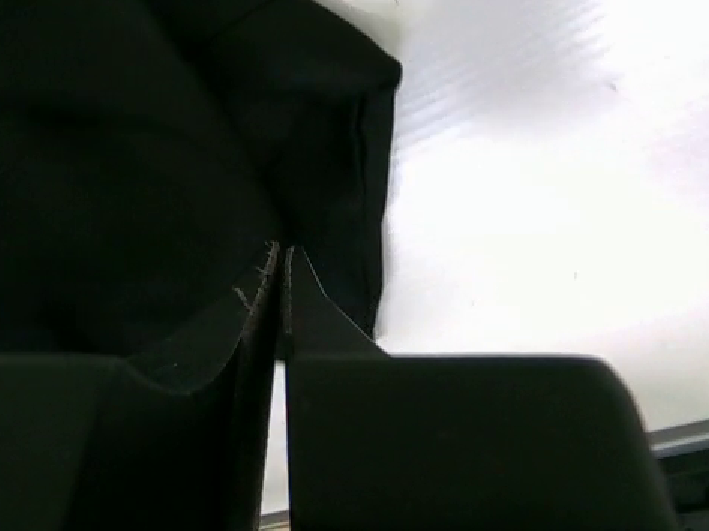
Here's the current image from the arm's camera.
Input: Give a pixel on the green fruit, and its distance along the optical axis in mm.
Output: I don't see any green fruit in this image.
